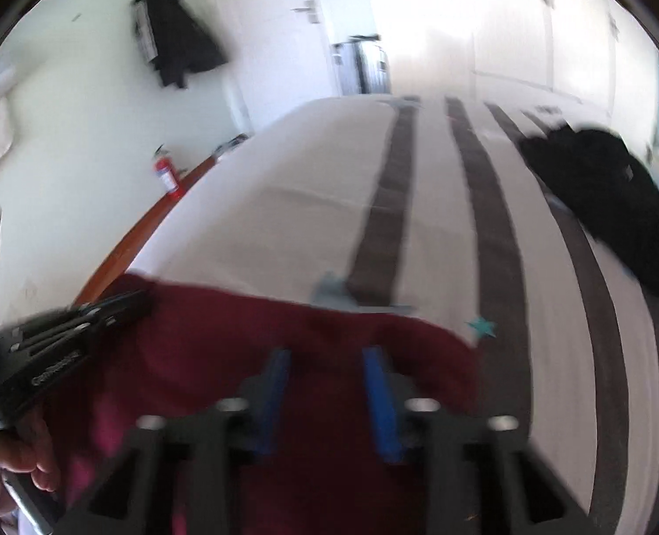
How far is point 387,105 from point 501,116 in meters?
0.27

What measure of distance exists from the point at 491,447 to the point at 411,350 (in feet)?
0.23

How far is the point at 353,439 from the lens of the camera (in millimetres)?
99

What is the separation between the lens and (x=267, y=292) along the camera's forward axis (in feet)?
0.67

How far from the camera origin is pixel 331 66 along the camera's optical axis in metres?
1.40

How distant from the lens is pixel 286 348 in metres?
0.12

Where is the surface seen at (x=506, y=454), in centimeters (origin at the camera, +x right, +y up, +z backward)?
(4.6, -4.7, -4.6)

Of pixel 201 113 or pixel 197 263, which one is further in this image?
pixel 201 113

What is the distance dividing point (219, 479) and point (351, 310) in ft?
0.47

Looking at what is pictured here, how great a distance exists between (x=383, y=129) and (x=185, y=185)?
157.5 cm

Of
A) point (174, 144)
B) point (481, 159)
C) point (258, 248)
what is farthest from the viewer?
point (174, 144)

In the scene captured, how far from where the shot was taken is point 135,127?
1.12m

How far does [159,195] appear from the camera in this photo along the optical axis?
141.7 centimetres

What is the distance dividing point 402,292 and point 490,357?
0.08 meters

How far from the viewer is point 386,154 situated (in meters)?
0.34

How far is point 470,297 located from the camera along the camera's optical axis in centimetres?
17.0

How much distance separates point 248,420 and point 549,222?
0.988 feet

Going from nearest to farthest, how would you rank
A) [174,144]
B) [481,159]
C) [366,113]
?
[481,159] < [366,113] < [174,144]

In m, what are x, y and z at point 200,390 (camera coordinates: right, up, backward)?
(-0.064, -0.061, -0.115)

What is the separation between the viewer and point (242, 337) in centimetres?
12.8

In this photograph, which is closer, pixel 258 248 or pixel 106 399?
pixel 106 399

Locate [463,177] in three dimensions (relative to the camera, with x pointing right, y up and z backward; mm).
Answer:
(155, 108, -278)

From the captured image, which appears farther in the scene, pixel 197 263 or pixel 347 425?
pixel 197 263
